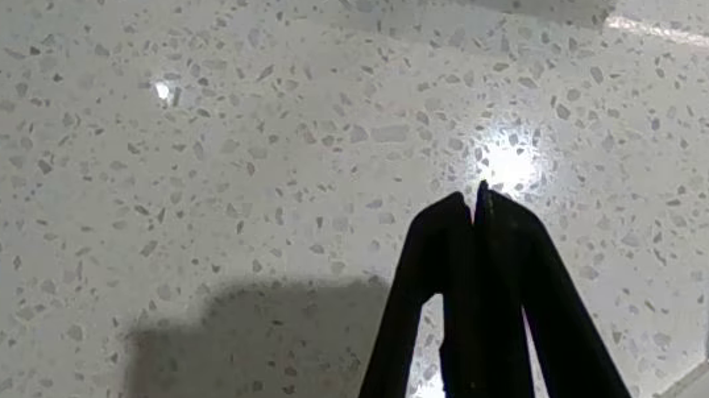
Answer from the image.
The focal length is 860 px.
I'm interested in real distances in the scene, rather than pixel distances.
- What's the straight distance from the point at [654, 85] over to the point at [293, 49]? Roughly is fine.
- Somewhere around 113 millimeters.
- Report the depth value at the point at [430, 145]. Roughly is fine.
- Depth: 262 millimeters.
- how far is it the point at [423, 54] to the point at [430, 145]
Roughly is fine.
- 30 millimeters
